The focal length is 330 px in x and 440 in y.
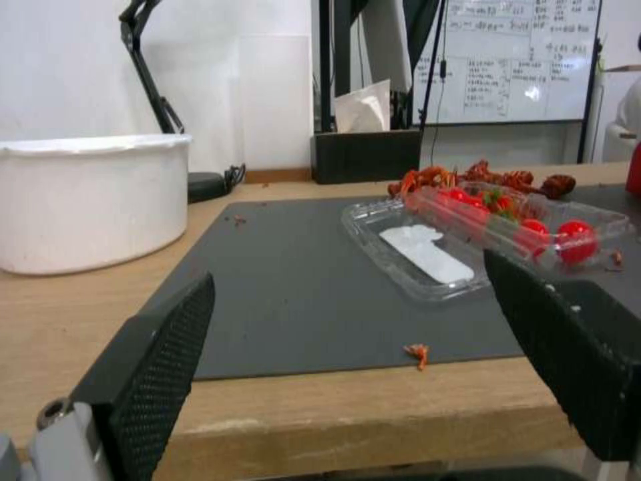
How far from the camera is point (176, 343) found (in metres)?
0.09

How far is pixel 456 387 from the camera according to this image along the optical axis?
0.16 m

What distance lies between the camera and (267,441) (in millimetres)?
146

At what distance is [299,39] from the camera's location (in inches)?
26.40

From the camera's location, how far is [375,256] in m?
0.31

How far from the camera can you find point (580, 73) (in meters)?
2.61

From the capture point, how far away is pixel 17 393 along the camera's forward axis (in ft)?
0.58

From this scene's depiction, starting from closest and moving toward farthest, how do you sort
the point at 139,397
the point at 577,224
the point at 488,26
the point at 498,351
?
1. the point at 139,397
2. the point at 498,351
3. the point at 577,224
4. the point at 488,26

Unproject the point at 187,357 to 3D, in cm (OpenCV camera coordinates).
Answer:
(-4.0, 2.6, 9.7)

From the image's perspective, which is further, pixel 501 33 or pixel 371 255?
pixel 501 33

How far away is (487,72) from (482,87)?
91 millimetres

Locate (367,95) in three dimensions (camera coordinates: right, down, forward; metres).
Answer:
(0.099, -0.230, 0.677)

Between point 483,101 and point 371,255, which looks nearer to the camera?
point 371,255

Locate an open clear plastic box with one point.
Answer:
(427, 248)

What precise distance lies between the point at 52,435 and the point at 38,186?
29.4 cm

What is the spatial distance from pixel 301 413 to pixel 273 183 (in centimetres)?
59.7

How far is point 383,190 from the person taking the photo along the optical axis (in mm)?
612

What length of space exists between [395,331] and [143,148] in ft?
0.87
